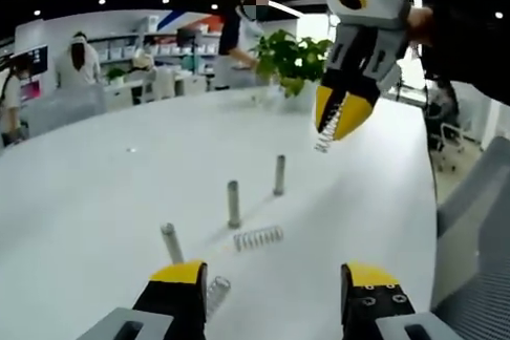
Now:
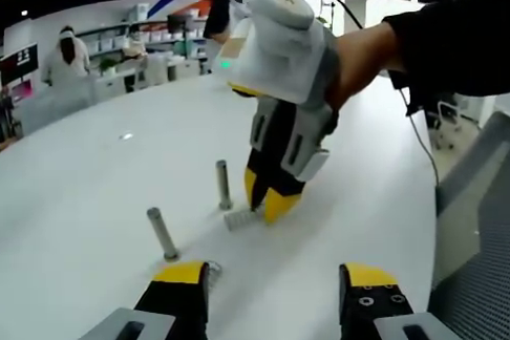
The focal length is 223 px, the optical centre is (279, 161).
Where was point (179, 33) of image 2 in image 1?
[188, 47]
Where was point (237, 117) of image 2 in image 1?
[245, 136]
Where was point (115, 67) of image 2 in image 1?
[123, 77]
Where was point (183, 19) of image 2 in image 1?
[192, 34]
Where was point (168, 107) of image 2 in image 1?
[176, 122]
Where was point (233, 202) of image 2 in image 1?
[242, 221]
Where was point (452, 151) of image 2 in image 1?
[454, 173]
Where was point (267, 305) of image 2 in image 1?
[273, 319]
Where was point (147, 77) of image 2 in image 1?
[154, 89]
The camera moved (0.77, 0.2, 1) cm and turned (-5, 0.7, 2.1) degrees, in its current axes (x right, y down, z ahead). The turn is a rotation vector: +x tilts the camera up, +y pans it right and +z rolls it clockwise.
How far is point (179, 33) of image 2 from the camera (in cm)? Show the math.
Same point in image 1: (188, 47)
Lens distortion: too large to triangulate
Depth: about 325.0 cm
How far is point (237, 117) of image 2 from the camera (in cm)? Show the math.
Same point in image 1: (245, 136)
Lens distortion: small
Corrected for the turn = (245, 136) rotated by (5, -0.7, -2.1) degrees = (240, 117)
Shift in x = 240 - 237 = 3 px, too small to triangulate
Depth: about 53.1 cm
